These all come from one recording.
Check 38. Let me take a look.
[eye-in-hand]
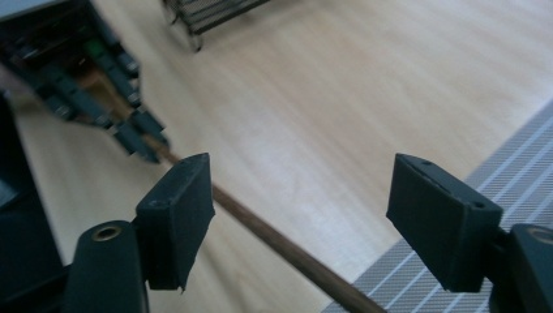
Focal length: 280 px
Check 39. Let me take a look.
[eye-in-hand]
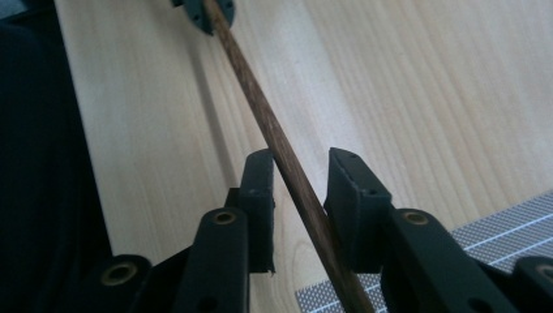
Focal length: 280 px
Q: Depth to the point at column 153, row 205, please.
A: 15.7 centimetres
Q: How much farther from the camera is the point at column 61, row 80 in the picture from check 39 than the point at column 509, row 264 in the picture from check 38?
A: 13.9 centimetres
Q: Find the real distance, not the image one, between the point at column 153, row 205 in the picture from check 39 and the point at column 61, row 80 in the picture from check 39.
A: 12.5 centimetres
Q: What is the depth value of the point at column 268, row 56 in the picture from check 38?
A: 31.4 centimetres
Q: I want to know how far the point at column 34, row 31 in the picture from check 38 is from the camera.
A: 16.9 centimetres
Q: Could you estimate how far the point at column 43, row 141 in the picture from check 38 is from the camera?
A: 26.4 centimetres
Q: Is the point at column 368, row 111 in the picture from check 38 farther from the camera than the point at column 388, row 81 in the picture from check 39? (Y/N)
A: Y
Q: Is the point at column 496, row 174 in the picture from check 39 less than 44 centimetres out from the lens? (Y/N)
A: Y
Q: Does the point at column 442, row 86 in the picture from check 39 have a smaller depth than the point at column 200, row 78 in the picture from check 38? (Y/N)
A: Y
